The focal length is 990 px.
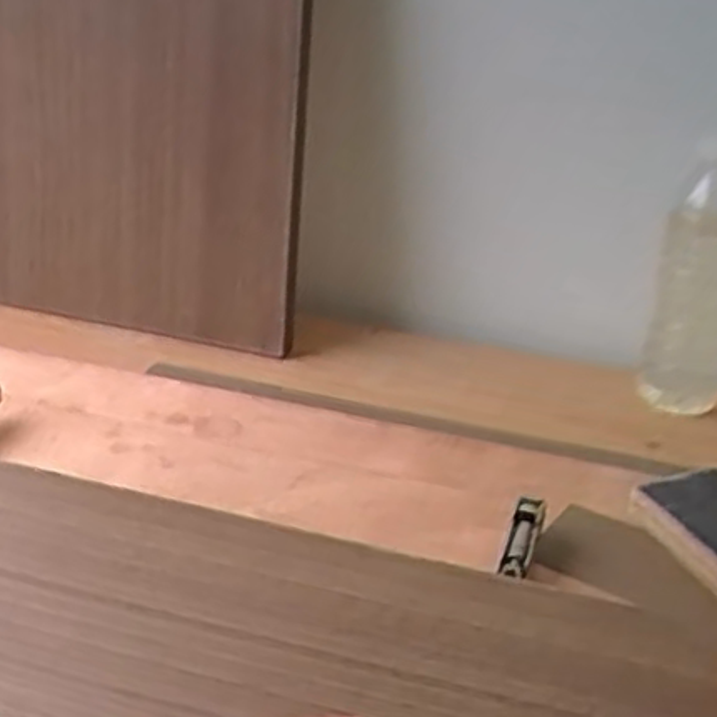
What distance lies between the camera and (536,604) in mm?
447

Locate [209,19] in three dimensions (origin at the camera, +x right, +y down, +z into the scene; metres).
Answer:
(-0.103, -0.235, 0.684)

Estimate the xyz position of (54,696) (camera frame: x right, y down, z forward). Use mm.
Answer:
(-123, 137, 396)

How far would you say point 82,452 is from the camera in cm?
59.3

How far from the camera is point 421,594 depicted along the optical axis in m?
0.453

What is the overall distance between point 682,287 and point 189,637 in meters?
0.386

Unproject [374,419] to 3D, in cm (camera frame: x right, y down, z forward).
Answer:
(1.0, 4.0, 65.3)

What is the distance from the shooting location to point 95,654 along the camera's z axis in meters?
0.418

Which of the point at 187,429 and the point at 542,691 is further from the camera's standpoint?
the point at 187,429

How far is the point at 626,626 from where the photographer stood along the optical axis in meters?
0.438

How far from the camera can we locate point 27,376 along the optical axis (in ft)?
2.190

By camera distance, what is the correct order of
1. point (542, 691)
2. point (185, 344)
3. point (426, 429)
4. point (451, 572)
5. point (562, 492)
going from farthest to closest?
1. point (185, 344)
2. point (426, 429)
3. point (562, 492)
4. point (451, 572)
5. point (542, 691)

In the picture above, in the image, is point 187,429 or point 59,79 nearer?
point 187,429

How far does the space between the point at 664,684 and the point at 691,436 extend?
11.03 inches

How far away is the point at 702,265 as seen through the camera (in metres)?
0.626

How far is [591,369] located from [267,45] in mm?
329

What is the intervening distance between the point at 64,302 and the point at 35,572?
375mm

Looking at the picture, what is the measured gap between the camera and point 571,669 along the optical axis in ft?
1.361

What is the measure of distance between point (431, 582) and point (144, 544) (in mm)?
140

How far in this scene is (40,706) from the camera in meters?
0.392

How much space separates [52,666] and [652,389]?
1.435ft

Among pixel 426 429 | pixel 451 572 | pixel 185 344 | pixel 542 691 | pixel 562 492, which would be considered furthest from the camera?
pixel 185 344
